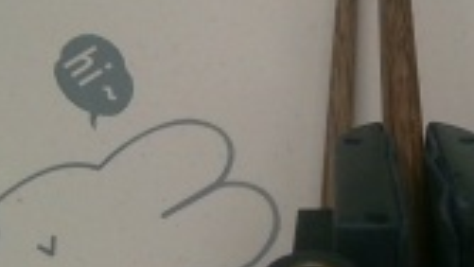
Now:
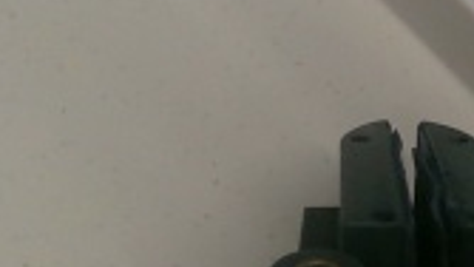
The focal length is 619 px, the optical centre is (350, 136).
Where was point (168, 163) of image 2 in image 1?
out of view
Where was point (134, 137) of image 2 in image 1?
out of view
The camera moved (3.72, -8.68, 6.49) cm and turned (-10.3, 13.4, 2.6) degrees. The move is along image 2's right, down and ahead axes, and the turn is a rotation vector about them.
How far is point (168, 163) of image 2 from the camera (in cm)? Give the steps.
Match in image 1: out of view, so can't triangulate
Estimated depth ≈ 11.1 cm
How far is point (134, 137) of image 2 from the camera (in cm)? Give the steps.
Match in image 1: out of view, so can't triangulate
Estimated depth ≈ 11.2 cm
